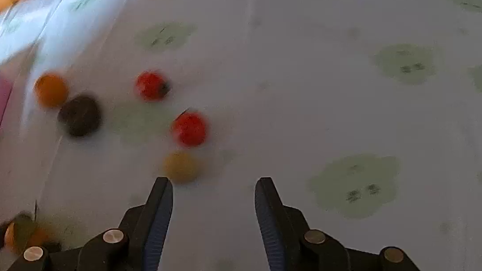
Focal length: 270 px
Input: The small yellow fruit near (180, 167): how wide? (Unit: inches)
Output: ~1.0 in
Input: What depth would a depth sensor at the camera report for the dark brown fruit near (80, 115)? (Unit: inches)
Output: ~8.6 in
